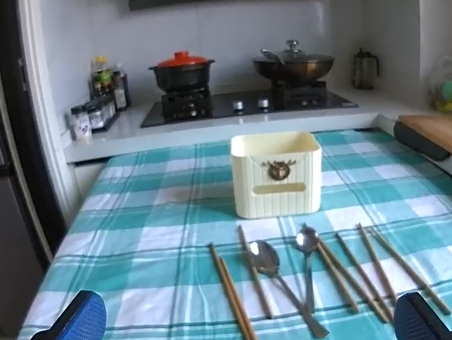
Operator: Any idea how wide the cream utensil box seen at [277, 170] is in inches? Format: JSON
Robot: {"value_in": 6.3}
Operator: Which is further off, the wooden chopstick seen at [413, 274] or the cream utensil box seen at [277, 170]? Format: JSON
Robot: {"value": "cream utensil box"}
